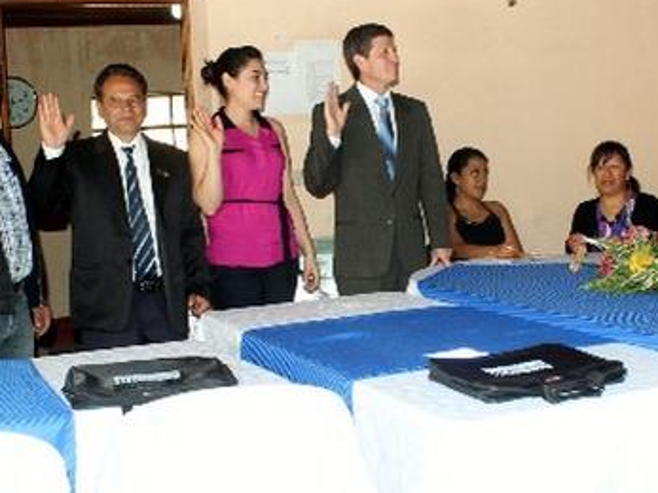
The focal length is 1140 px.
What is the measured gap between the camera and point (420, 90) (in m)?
5.70

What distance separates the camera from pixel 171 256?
142 inches

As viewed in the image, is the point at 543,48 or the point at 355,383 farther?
the point at 543,48

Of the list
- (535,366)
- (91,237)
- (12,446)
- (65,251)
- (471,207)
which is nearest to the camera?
(12,446)

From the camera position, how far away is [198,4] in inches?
210

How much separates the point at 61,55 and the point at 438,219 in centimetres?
482

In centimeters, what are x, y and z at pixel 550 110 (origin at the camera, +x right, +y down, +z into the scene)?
(118, -72, 601)

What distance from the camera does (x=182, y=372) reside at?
2.30 meters

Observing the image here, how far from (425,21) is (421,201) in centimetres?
169

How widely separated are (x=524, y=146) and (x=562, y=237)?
542 mm

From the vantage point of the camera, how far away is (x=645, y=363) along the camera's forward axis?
231cm

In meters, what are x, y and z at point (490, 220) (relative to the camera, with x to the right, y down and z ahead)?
(0.74, -0.12, 5.22)

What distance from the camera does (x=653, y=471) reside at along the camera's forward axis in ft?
6.85

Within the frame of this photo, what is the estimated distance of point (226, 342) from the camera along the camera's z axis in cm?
299

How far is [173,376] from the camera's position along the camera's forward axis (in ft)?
7.48

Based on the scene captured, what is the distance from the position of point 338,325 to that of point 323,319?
0.11 m

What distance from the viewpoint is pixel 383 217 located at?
4.16 metres

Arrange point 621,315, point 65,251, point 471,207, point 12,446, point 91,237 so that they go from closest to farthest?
point 12,446 → point 621,315 → point 91,237 → point 471,207 → point 65,251

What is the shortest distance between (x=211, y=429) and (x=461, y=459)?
44cm

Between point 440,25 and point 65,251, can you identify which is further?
point 65,251

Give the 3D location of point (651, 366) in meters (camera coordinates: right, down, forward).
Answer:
(0.65, 0.24, 2.27)

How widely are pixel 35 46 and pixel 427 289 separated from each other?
5617 millimetres

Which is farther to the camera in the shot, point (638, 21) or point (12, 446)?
point (638, 21)
